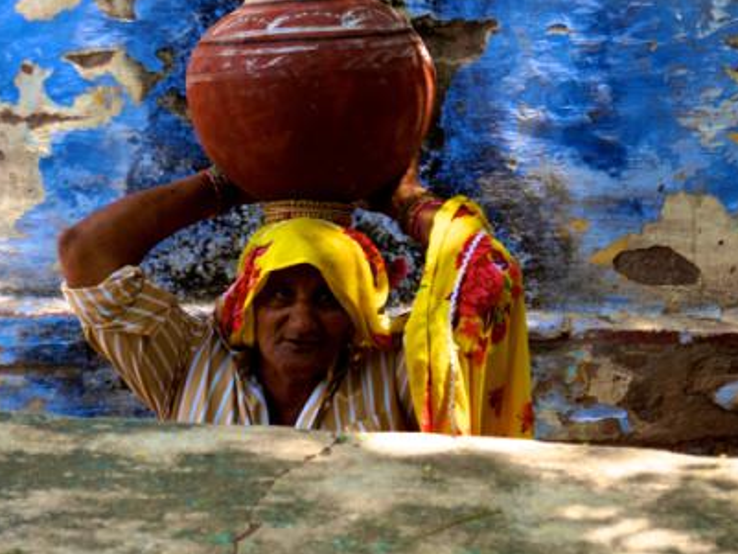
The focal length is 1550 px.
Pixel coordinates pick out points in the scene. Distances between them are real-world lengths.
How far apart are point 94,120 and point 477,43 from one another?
1.17 meters

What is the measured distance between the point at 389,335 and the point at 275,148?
19.8 inches

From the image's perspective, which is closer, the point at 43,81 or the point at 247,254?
the point at 247,254

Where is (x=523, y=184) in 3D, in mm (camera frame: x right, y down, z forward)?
(457, -273, 4608)

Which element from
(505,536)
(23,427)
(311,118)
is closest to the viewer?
(505,536)

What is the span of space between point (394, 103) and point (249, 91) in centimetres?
29

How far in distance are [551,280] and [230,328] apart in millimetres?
1548

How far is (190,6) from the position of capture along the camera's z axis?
4.57m

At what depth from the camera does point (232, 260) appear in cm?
473

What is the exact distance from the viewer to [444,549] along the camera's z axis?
166 centimetres

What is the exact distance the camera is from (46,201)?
15.4ft

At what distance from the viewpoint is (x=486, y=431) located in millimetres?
3197

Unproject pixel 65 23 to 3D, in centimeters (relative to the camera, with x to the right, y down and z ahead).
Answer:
(-91, -76, 459)

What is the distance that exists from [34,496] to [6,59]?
3.02 metres

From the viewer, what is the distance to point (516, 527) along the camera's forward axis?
172 centimetres

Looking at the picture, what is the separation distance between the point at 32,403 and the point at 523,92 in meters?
1.77

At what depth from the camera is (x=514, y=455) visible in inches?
76.4

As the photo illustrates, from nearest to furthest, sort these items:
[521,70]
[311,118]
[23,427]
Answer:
1. [23,427]
2. [311,118]
3. [521,70]

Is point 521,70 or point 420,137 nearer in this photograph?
point 420,137

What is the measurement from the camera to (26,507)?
5.85ft

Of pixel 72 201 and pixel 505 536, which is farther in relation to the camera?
pixel 72 201

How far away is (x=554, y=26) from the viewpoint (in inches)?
177

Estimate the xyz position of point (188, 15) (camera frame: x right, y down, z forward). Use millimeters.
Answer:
(-535, -776, 4570)
